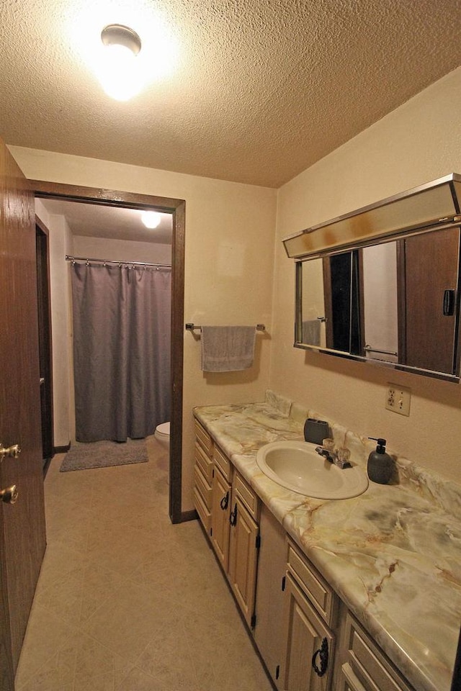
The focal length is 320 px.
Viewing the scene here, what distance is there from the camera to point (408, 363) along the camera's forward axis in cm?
115

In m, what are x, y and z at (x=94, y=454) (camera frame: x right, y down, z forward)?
(-1.33, 1.07, 3.13)

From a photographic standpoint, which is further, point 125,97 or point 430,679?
point 125,97

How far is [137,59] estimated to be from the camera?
1.07 m

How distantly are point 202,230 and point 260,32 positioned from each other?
3.71 feet

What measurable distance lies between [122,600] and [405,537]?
4.71ft

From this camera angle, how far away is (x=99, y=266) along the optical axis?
3246mm

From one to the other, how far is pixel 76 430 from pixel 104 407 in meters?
0.36

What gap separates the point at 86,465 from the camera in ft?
9.55

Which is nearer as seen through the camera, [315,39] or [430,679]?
[430,679]

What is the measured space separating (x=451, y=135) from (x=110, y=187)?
5.41 feet

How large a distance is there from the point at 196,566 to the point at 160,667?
539mm

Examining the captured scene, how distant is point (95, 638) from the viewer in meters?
1.42

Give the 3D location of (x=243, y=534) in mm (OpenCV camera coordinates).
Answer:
(56, 839, 1418)

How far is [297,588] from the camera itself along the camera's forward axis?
998 millimetres

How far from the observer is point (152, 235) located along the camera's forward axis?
3.37 meters

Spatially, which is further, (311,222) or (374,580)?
(311,222)

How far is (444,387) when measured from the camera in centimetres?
110

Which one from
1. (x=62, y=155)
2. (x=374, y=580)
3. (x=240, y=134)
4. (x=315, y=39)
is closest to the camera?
(x=374, y=580)

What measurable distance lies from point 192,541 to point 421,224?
2.10 meters

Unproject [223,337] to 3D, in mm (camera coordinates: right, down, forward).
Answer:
(-44, -53, 2061)

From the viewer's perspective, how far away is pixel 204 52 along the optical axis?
1036 mm

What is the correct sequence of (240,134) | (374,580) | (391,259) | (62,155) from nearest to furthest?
(374,580)
(391,259)
(240,134)
(62,155)
